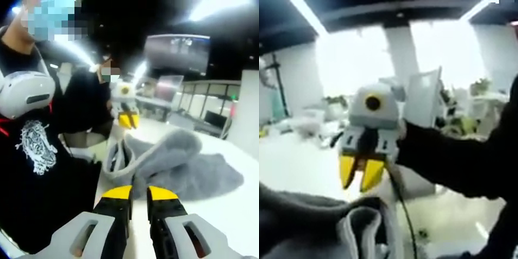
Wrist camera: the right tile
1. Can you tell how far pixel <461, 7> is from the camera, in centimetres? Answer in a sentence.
The range from the camera to pixel <461, 7> is 519.8 centimetres.
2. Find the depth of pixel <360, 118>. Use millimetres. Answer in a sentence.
Seen from the camera, pixel <360, 118> lies at a depth of 383 millimetres.
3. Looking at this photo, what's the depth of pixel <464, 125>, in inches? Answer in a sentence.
Along the camera's viewing axis, pixel <464, 125> is 181.6 inches out.
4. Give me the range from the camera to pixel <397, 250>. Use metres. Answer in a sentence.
From the viewpoint of this photo, pixel <397, 250> is 0.199 metres away.
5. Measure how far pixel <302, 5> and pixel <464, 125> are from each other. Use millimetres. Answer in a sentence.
The actual distance between pixel <302, 5> and pixel <464, 125> is close to 3416 millimetres.
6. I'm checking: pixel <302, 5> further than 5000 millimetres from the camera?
nope
